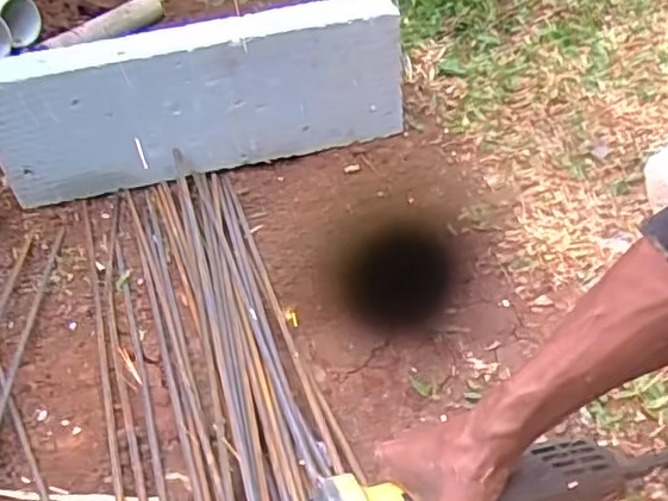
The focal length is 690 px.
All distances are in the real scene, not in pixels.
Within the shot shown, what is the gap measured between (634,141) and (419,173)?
31.0 centimetres

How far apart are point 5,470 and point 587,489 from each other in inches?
19.74

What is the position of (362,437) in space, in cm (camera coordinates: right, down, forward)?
(2.7, 17.8, 65.2)

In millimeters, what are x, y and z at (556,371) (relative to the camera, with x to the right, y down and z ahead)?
(133, 73, 416)

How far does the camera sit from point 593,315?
41.3 cm

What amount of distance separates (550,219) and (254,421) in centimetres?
47.4

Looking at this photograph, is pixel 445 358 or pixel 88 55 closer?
pixel 445 358

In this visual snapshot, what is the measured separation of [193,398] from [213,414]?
0.100 feet

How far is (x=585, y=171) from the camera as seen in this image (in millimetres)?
956

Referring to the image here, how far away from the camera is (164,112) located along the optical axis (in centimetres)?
95.9

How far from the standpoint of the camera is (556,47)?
1175 mm

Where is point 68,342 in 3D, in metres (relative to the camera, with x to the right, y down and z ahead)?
(-0.299, 0.103, 0.764)

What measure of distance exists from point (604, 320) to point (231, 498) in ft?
1.099

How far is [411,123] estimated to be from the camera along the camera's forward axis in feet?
3.494

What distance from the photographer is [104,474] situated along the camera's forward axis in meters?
0.612

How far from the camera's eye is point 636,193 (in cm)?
90.0

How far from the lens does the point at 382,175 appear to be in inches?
38.23

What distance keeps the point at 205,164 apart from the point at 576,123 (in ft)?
1.831

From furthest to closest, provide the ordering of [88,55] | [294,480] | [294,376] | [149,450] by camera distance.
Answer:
[88,55] > [294,376] > [149,450] > [294,480]

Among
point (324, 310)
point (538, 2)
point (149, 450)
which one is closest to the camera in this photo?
point (149, 450)

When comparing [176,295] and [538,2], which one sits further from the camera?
[538,2]

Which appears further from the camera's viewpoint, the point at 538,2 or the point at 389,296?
the point at 538,2

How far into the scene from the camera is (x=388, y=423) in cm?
66.1
